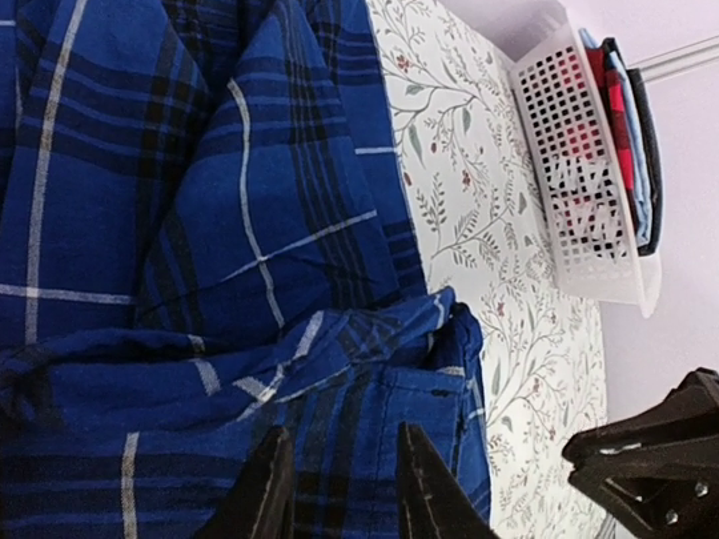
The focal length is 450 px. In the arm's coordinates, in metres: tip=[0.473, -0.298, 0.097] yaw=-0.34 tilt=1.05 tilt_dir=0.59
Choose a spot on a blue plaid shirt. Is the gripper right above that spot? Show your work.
Blue plaid shirt: pixel (172, 269)
Going straight down, the gripper lands at: (191, 408)
Gap right in the picture ~ -0.017 m
Gap up in the picture ~ 0.046 m
Picture right, in the arm's axes = (cos(yaw), sin(yaw)) = (cos(-0.34), sin(-0.34)) = (0.943, -0.333)
Picture up, in the arm's axes = (-sin(yaw), cos(yaw)) = (0.333, 0.943)
Move = gap right * picture right + gap up * picture up = -0.017 * (0.943, -0.333) + 0.046 * (0.333, 0.943) = (-0.001, 0.049) m
Goal = tip + move = (0.473, -0.298) + (-0.001, 0.049) = (0.472, -0.249) m
Distance to move = sqrt((-0.001)**2 + 0.049**2) = 0.049 m
Lined up (within 0.02 m)? 0.049 >= 0.02, so no
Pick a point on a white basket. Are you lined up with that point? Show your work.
White basket: pixel (602, 266)
Going straight down, the gripper lands at: (191, 408)
Gap right in the picture ~ 0.407 m
Gap up in the picture ~ 0.099 m
Picture right, in the arm's axes = (cos(yaw), sin(yaw)) = (cos(-0.34), sin(-0.34)) = (0.943, -0.333)
Picture up, in the arm's axes = (-sin(yaw), cos(yaw)) = (0.333, 0.943)
Move = gap right * picture right + gap up * picture up = 0.407 * (0.943, -0.333) + 0.099 * (0.333, 0.943) = (0.417, -0.042) m
Goal = tip + move = (0.473, -0.298) + (0.417, -0.042) = (0.890, -0.340) m
Distance to move = sqrt(0.417**2 + (-0.042)**2) = 0.419 m
Lined up (within 0.02 m)? 0.419 >= 0.02, so no
